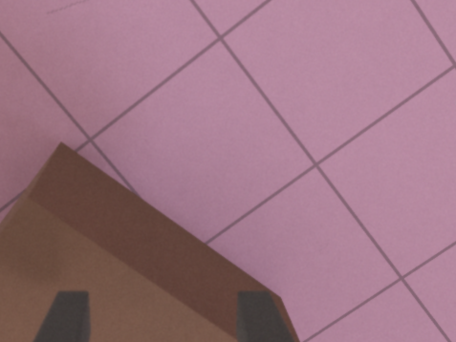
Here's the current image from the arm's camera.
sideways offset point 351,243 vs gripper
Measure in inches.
2.2 inches right, roughly.
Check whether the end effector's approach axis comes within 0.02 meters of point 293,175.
No.
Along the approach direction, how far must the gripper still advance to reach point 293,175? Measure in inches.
Point 293,175: 2.2 inches.
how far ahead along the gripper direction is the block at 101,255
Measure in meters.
0.012 meters forward.
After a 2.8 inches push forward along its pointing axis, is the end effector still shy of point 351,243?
No.
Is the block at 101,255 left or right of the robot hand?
My answer: left.
